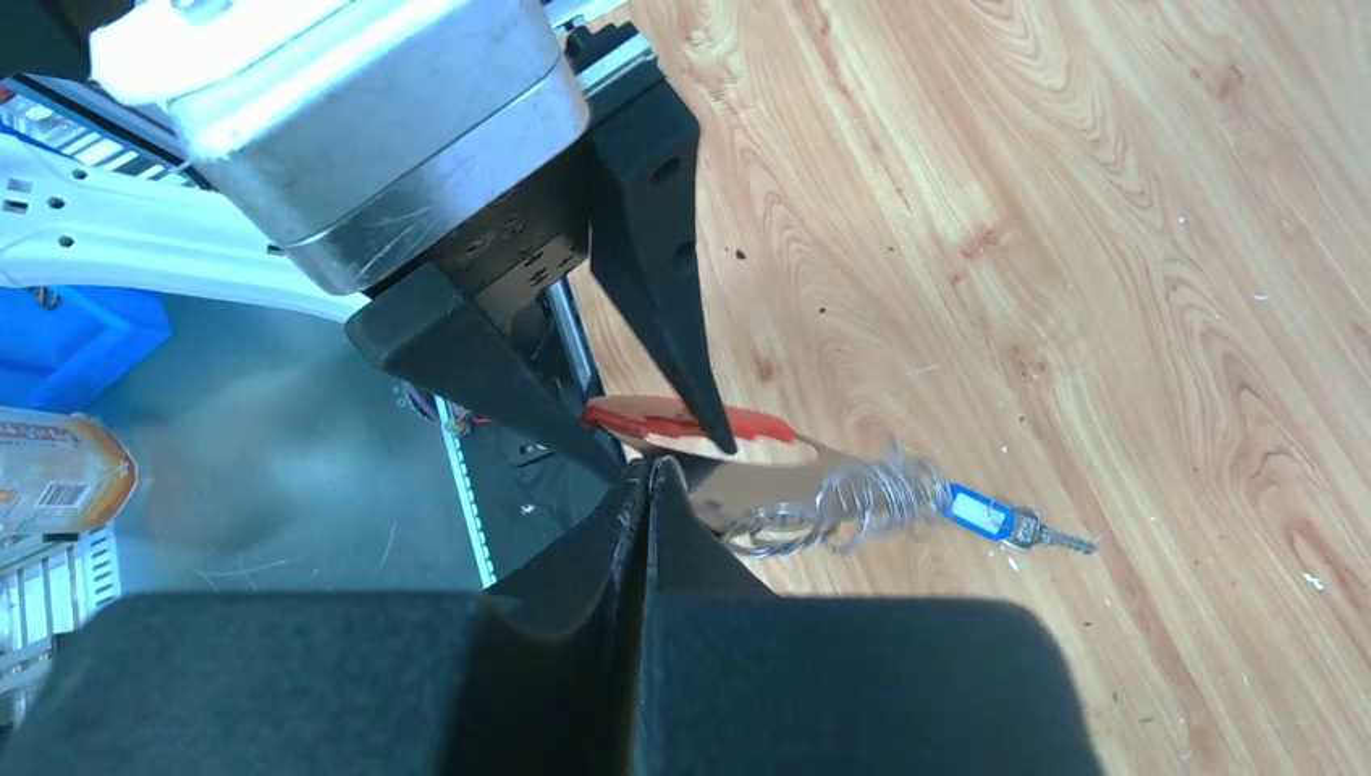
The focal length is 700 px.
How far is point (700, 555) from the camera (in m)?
0.091
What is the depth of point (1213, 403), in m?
0.412
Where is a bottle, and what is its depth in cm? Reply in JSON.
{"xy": [68, 469], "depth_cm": 55.8}
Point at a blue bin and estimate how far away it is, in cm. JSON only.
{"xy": [117, 330], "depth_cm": 58.8}
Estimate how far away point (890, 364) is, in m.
0.467
